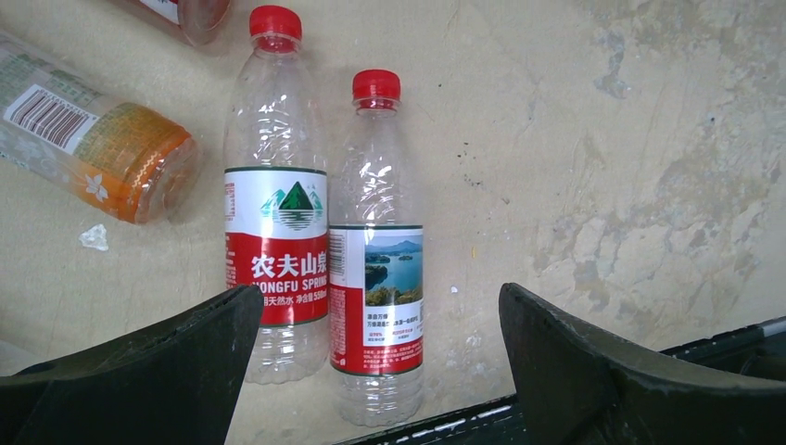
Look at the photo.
**If the red-capped bottle at (273, 146) were moved halfway toward the orange-based bottle at (85, 138), would it then be left of the orange-based bottle at (85, 138) in the camera's view?**
no

**To approach the red-capped bottle at (273, 146) from its side facing toward the gripper, should you come in from the right or left, in the camera's view?**
right

**Is the orange-based bottle at (85, 138) in the direction the gripper goes when it moves left in the camera image?**
yes

